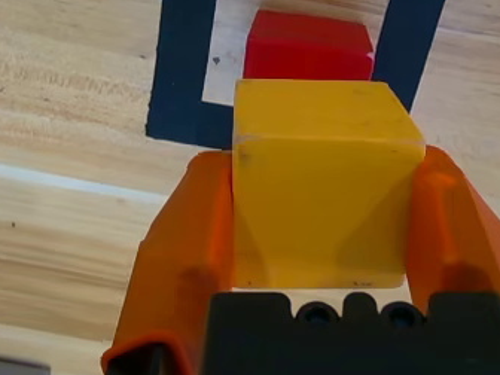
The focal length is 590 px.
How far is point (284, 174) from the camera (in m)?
0.126
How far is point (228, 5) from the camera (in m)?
0.216
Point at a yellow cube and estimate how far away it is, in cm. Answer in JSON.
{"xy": [322, 188], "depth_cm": 12.8}
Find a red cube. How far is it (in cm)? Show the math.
Position in the image: (308, 45)
Endpoints: (246, 43), (373, 47)
Apparent span = √((373 − 246)² + (47 − 43)²) = 127 px
Physical span ≈ 4.2 cm
Depth = focal length × physical span ÷ apparent span = 590 × 4.2 ÷ 127 = 19.5 cm
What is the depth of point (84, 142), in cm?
24.2
